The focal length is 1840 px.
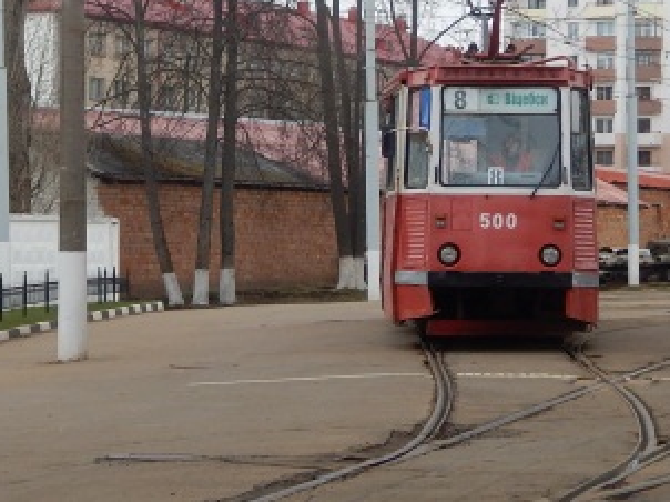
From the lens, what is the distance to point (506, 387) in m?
16.3

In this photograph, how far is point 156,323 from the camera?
31.4 meters

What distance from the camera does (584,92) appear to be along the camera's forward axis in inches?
803

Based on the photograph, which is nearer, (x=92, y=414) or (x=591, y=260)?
(x=92, y=414)

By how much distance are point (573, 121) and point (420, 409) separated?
6.43m

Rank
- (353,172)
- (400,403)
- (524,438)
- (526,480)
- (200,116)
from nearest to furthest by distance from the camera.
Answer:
(526,480) → (524,438) → (400,403) → (353,172) → (200,116)

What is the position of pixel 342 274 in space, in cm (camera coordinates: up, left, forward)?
(-63, -20, 4957)

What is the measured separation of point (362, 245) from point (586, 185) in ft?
100

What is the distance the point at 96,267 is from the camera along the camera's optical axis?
44541 millimetres

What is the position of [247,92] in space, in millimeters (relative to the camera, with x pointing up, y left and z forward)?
(4116, 2270, 47609)

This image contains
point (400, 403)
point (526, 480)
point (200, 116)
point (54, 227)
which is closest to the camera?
point (526, 480)

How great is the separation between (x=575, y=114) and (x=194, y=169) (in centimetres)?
3530

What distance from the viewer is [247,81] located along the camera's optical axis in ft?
153

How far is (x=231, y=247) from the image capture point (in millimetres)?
47061

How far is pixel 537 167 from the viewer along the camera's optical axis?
1991 cm

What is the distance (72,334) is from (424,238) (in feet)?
14.5

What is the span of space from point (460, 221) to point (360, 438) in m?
7.29

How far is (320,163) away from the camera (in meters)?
57.3

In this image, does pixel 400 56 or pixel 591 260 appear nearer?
pixel 591 260

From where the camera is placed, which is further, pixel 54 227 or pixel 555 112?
pixel 54 227

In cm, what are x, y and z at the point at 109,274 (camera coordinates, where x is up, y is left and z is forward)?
(-58, 555, 4510)

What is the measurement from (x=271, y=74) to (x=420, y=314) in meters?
27.8

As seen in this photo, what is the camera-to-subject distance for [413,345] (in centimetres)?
2161
